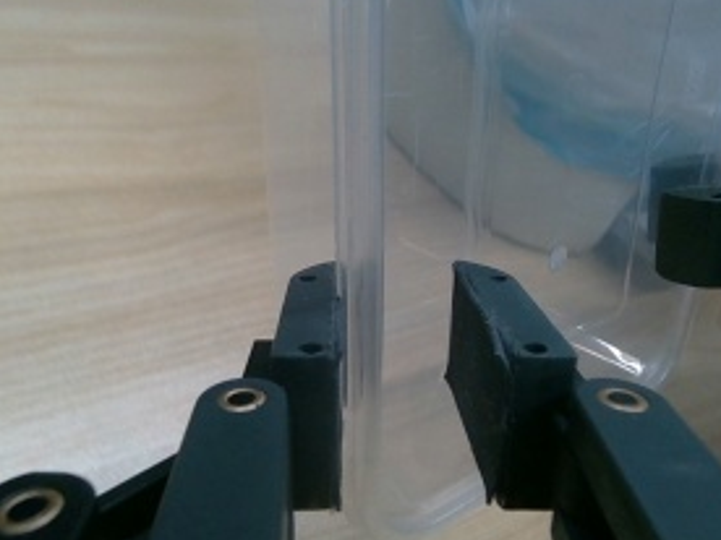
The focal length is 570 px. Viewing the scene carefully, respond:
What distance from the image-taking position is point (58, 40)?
12.30 inches

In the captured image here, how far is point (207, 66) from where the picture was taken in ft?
1.086

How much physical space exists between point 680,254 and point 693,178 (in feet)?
0.101

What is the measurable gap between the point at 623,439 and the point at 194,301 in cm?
16.1

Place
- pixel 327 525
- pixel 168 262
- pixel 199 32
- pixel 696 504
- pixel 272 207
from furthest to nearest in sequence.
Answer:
pixel 199 32
pixel 272 207
pixel 168 262
pixel 327 525
pixel 696 504

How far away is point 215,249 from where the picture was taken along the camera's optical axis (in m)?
0.219

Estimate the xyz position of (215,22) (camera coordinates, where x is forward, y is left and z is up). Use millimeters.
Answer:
(381, 98, 167)

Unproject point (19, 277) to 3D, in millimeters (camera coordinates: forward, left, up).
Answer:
(187, 115, -3)

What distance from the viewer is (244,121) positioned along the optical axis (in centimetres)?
29.5

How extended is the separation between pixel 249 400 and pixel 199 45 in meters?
0.331

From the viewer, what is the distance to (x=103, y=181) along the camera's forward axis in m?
0.233

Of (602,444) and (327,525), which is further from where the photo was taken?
(327,525)

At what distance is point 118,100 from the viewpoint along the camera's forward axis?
0.280m

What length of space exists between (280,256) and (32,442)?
10.7 centimetres

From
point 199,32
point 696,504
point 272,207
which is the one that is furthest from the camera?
point 199,32

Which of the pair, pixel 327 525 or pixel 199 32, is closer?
pixel 327 525

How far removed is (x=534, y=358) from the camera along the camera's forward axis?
7.4 centimetres

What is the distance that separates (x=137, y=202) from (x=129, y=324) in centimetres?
6.6

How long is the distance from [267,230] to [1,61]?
0.177 m

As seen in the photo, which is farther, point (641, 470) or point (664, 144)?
point (664, 144)

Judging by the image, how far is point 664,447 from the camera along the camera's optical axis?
61 millimetres

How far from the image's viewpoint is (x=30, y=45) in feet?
0.989

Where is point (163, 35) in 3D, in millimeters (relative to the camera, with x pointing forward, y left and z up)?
(349, 122, 146)
